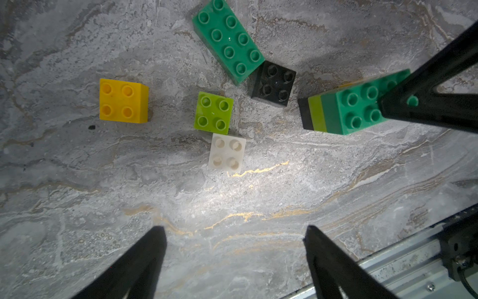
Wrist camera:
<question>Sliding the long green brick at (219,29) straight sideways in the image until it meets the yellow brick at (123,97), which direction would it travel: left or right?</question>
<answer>left</answer>
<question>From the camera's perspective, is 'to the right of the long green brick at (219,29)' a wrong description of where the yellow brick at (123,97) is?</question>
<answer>yes</answer>
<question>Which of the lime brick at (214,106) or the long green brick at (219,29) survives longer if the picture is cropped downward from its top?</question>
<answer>the lime brick</answer>
